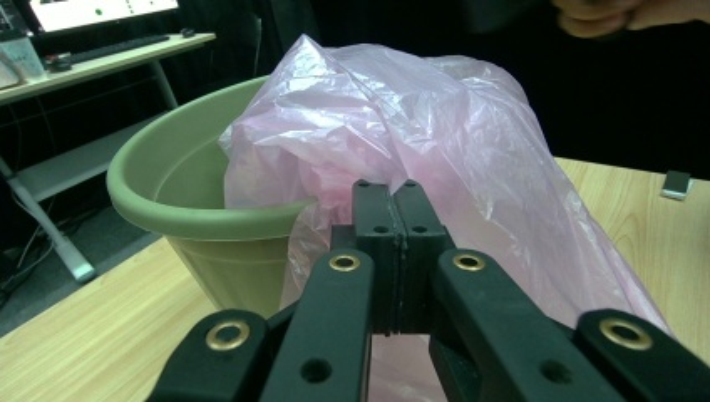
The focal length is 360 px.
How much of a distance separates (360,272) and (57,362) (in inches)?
15.99

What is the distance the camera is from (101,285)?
0.42m

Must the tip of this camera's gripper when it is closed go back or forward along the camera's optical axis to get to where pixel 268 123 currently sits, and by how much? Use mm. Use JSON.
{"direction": "forward", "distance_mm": 25}

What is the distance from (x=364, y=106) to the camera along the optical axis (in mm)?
144

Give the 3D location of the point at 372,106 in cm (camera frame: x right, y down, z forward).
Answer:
(0.7, -3.8, 14.5)

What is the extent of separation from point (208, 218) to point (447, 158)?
3.62 inches

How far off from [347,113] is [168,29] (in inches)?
83.13

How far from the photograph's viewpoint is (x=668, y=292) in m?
0.30

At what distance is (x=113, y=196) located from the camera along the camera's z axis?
0.17 m

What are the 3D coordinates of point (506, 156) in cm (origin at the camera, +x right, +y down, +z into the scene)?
(6.2, -1.8, 14.8)

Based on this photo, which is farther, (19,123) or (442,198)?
(19,123)

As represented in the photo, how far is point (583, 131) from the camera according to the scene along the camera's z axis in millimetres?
756

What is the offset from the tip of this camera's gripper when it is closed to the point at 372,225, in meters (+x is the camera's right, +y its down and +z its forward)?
(-0.005, -0.002, -0.026)

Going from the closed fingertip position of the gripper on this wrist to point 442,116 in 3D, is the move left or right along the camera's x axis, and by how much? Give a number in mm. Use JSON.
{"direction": "right", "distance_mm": 27}

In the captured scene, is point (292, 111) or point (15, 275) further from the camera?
point (15, 275)

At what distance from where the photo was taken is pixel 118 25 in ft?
5.49

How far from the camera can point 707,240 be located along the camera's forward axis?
34.3cm

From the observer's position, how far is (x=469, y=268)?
7.2 centimetres

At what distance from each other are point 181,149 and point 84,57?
5.140 ft

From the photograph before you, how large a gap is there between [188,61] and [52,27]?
60.1 cm

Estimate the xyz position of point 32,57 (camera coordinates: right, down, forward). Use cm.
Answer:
(-101.7, -45.3, 113.9)

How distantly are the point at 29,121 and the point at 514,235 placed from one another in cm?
205.2

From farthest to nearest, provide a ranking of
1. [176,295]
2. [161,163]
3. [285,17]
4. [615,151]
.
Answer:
[285,17]
[615,151]
[176,295]
[161,163]

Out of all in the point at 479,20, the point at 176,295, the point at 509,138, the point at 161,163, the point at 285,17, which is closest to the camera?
the point at 509,138

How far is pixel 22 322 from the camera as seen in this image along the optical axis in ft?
4.26

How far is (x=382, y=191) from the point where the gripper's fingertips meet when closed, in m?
0.01

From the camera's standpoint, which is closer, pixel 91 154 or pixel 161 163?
pixel 161 163
